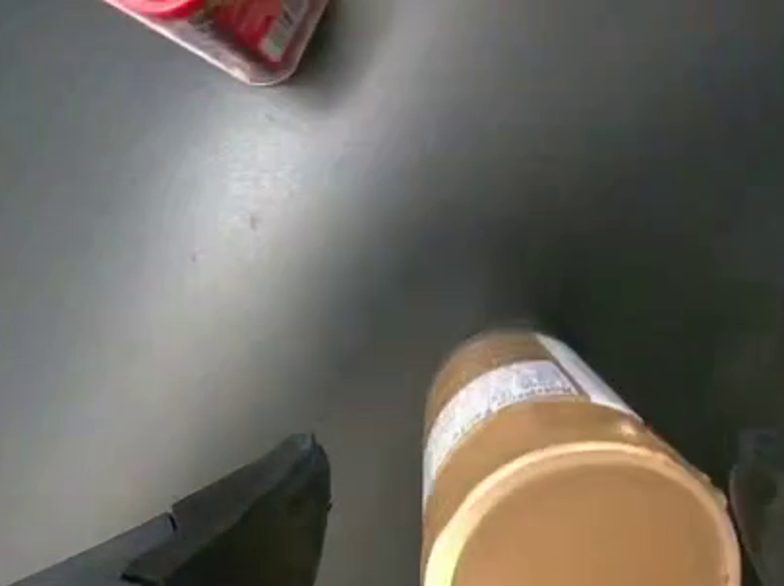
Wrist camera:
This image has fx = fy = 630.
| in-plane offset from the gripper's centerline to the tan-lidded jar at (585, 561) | 0.7 cm to the right, then 0.7 cm down |
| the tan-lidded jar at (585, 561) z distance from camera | 9.7 cm |
